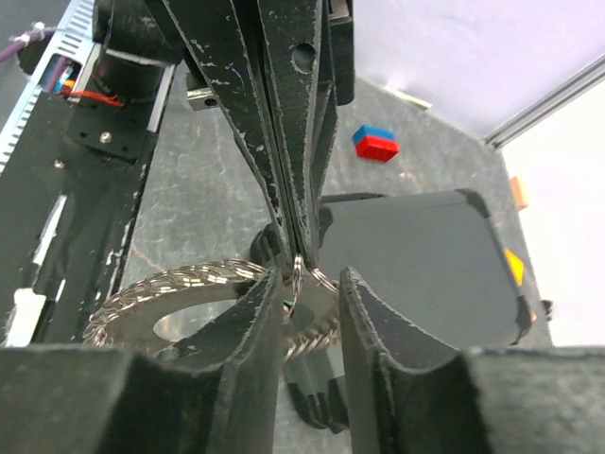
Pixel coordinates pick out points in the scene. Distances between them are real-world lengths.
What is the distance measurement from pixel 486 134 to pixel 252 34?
95.6 cm

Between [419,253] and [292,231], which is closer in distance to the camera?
[292,231]

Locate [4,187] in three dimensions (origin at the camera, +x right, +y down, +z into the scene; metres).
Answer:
(-0.262, -0.035, 0.365)

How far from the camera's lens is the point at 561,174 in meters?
0.799

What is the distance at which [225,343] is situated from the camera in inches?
3.16

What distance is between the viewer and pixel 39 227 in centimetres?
36.6

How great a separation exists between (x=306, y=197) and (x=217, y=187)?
0.347 metres

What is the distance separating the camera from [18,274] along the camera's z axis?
1.126 ft

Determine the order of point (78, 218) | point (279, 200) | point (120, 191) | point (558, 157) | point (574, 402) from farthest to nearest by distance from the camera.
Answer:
1. point (558, 157)
2. point (120, 191)
3. point (78, 218)
4. point (279, 200)
5. point (574, 402)

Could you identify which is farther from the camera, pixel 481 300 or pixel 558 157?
pixel 558 157

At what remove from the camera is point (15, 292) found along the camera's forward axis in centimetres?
33.7

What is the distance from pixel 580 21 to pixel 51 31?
82.1 cm

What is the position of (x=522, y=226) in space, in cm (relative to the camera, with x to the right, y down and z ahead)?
(46.5, -0.1, 84.5)

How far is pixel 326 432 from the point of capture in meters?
0.421

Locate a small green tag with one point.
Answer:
(290, 303)

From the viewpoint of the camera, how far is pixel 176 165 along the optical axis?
46.8 cm

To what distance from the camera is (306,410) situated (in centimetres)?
39.1

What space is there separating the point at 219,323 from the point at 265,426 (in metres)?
0.026
